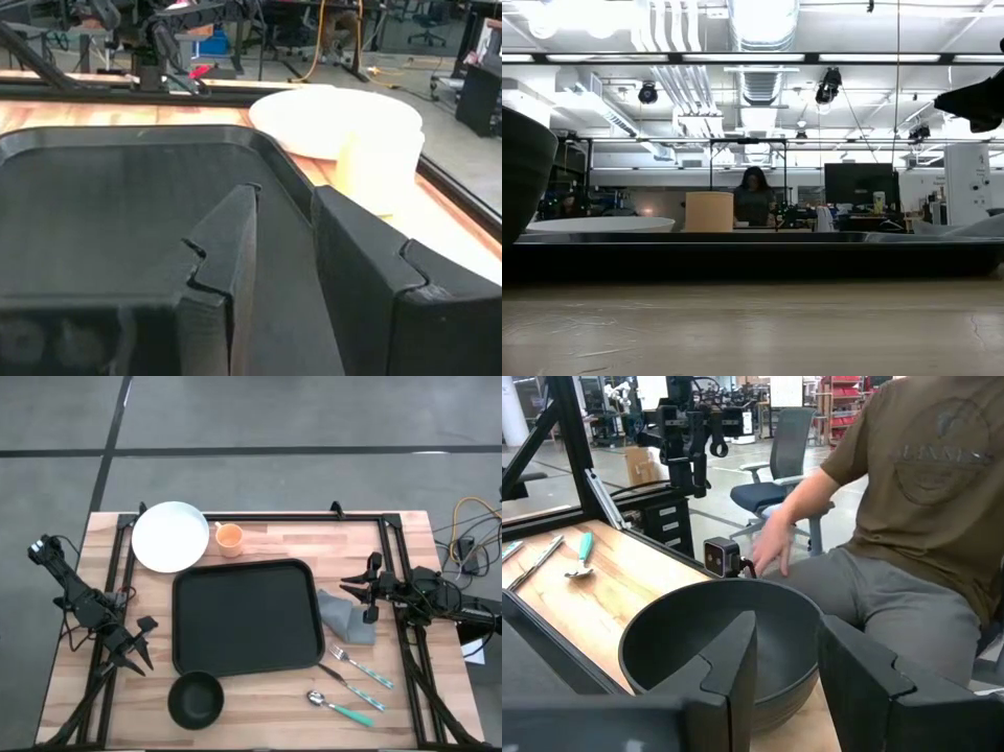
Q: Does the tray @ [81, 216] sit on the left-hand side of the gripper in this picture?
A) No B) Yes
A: B)
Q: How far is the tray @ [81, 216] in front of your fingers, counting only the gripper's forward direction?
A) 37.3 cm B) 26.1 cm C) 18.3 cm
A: B)
